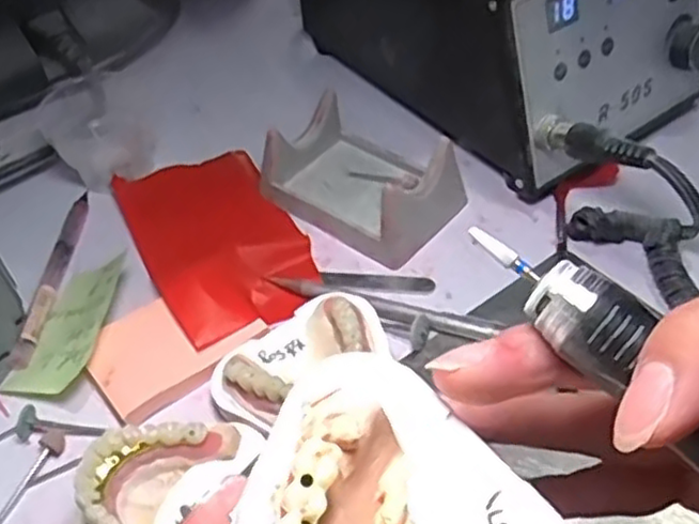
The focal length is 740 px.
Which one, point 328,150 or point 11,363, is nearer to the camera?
point 11,363

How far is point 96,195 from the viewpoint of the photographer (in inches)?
17.03

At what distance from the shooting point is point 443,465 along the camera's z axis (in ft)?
0.535

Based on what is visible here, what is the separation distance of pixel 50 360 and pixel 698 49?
377 mm

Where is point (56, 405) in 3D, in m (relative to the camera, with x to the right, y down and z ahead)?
(-0.132, 0.065, 0.331)

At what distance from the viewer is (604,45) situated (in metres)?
0.385

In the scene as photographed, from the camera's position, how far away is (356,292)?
0.359 metres

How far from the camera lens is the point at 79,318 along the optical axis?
0.358m

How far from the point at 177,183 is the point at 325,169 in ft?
0.286

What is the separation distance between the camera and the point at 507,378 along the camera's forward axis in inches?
6.31

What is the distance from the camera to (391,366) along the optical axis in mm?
170

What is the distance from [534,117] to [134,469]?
0.823ft

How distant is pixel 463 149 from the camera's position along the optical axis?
1.432 ft

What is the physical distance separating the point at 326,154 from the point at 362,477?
0.301 m

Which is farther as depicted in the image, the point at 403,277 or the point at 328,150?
the point at 328,150

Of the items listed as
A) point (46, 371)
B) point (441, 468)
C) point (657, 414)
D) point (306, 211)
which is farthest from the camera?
point (306, 211)

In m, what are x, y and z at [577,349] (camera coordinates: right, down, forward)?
(0.047, 0.018, 0.151)

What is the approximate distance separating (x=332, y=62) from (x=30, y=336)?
11.14 inches

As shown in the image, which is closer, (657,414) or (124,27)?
(657,414)

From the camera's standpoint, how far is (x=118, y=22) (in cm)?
54.6

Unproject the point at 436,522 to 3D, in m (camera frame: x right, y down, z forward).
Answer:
(0.019, 0.056, 0.158)

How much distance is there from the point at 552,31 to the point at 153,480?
276 millimetres

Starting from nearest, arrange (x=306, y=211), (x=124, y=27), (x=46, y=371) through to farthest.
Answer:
(x=46, y=371) < (x=306, y=211) < (x=124, y=27)
